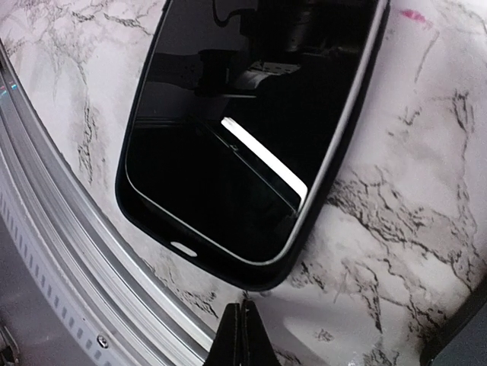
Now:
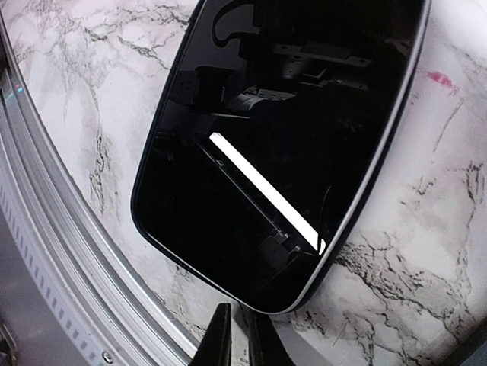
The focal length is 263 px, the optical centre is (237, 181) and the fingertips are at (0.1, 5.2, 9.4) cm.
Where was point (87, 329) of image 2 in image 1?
[81, 312]
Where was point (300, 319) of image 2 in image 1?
[296, 272]
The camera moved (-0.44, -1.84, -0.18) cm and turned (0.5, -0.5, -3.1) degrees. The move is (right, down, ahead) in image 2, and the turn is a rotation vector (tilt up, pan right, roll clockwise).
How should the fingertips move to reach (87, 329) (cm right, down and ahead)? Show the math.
Match in image 1: (81, 312)
Lens distortion: too large to triangulate
Depth ≈ 14.6 cm
Right of the camera ≈ -10.7 cm
Down from the camera ≈ 10.5 cm
From the fingertips = (right, down, depth) - fingertips = (-10.7, 10.5, 14.6) - (0.1, 5.2, 9.4) = (-10.8, 5.3, 5.2) cm
Between the fingers? no
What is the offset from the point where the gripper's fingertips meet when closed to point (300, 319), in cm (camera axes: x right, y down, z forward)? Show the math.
Match in image 1: (296, 272)
Lens distortion: too large to triangulate
Depth ≈ 8.8 cm
Right of the camera ≈ 2.4 cm
Down from the camera ≈ 5.2 cm
From the fingertips = (right, down, depth) - fingertips = (2.4, 5.2, 8.8) - (0.1, 5.2, 9.4) = (2.3, 0.0, -0.6) cm
Between the fingers? maybe
